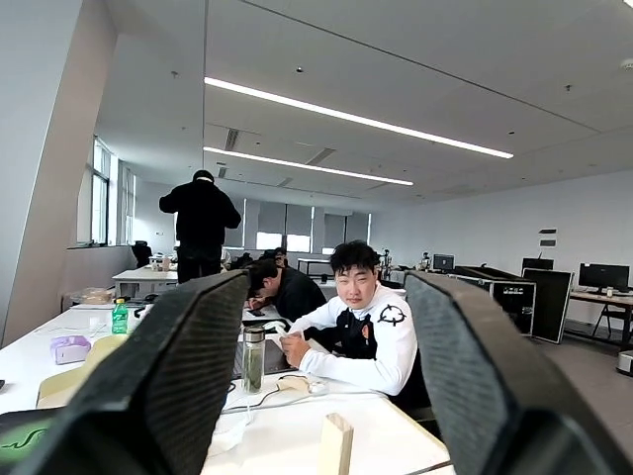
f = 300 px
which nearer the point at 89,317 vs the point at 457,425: point at 457,425
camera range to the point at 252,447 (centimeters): 62.8
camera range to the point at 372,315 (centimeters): 111.6
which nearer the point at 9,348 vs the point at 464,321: point at 464,321
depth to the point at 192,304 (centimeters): 6.8
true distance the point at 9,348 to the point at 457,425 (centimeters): 149.7
